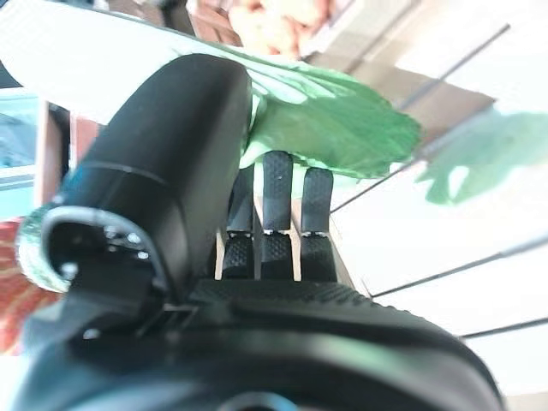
Tell me how far into the scene the point at (x=98, y=260) sits, measured from the camera.
Answer: about 2.2 inches
How far is the point at (x=74, y=316) from where the picture was taken?
Answer: about 2.0 inches
Measure the point at (x=98, y=260) to the point at (x=74, y=316), straight line.
Answer: about 0.4 inches
